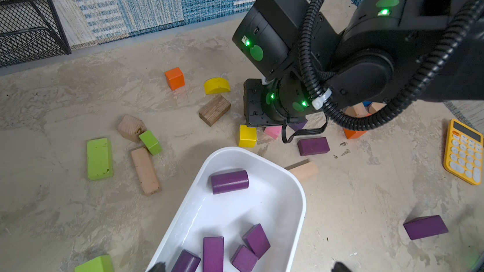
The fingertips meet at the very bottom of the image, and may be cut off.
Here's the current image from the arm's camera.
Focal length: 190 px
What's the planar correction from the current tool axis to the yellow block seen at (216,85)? Left: 0.068 m / up: 0.037 m
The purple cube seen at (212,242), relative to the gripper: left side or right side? Left
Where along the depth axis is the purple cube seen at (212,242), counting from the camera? 0.278 m
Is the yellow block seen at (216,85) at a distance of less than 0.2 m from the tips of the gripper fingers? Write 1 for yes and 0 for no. 0
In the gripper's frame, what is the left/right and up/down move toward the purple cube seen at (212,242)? Left: 0.054 m / down: 0.135 m
